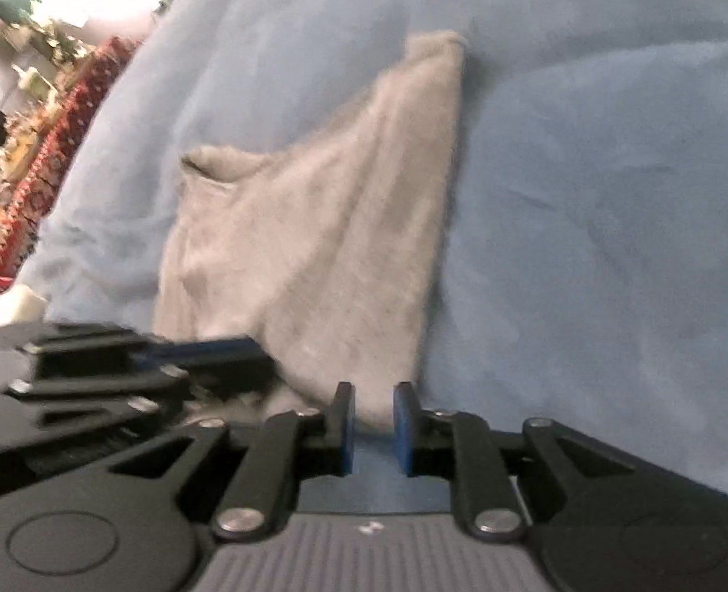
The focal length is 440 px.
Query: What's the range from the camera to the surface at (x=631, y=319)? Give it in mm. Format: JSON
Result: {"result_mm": 136}
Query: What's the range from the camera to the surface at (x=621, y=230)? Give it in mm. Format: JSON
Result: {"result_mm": 148}
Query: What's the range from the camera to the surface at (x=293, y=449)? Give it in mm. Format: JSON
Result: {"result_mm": 80}
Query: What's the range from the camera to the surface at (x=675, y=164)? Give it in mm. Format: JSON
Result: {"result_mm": 138}
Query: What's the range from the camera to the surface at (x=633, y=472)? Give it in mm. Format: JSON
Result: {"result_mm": 63}
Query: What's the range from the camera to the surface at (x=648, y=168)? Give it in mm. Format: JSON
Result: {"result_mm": 146}
